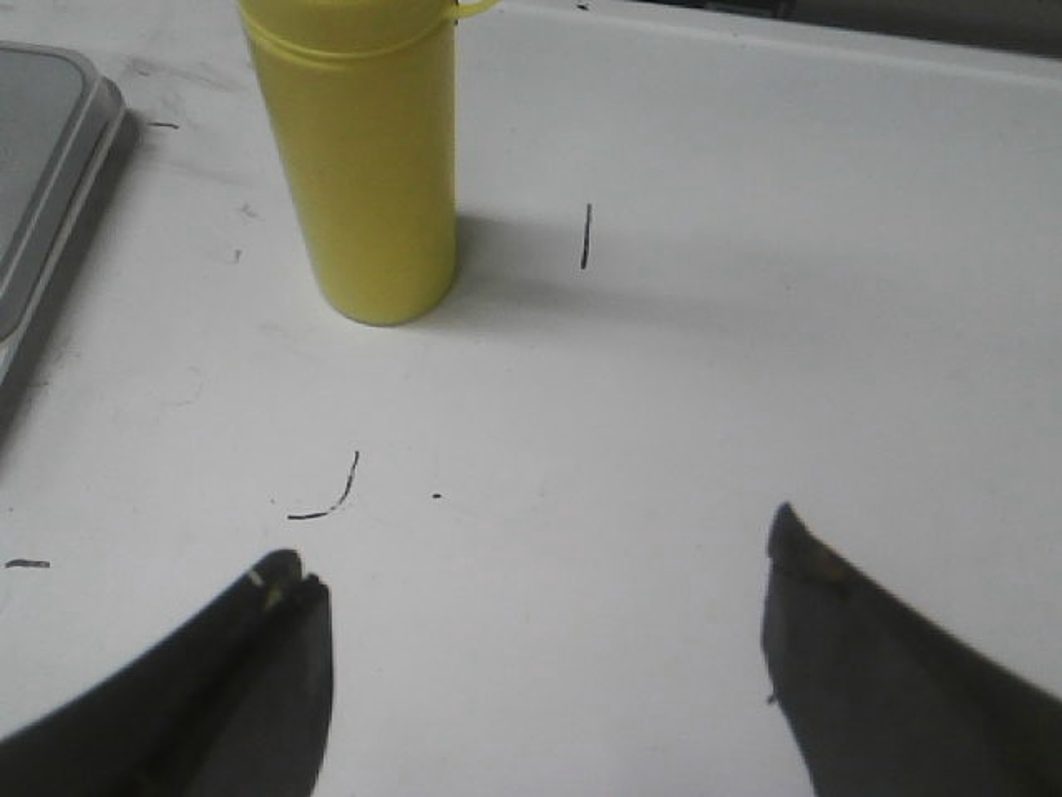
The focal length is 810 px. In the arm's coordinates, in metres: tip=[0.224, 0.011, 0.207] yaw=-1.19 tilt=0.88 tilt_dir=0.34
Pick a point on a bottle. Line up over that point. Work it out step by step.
Bottle: pixel (355, 73)
Spot straight below the gripper: (516, 752)
Error right in the picture ≈ -0.048 m
Error up in the picture ≈ 0.162 m
Picture right, in the arm's axes = (cos(yaw), sin(yaw)) = (cos(-1.19), sin(-1.19)) = (0.372, -0.928)
Picture up, in the arm's axes = (-sin(yaw), cos(yaw)) = (0.928, 0.372)
Move = error right · picture right + error up · picture up = -0.048 · (0.372, -0.928) + 0.162 · (0.928, 0.372) = (0.132, 0.105) m
Target = tip + move = (0.224, 0.011) + (0.132, 0.105) = (0.356, 0.116) m
Length of the move = √(0.132² + 0.105²) = 0.169 m
Lined up already (within 0.02 m)? 0.169 ≥ 0.02, so no
